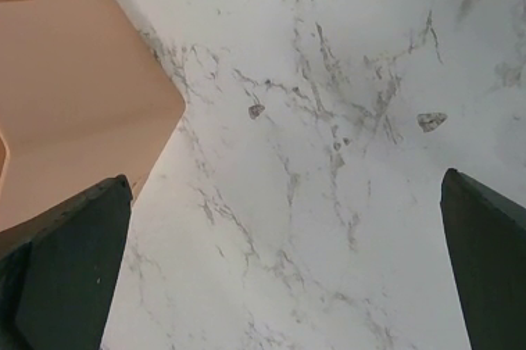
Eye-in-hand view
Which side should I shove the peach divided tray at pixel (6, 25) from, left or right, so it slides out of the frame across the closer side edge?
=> right
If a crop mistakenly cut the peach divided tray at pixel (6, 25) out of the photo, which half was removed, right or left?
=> left
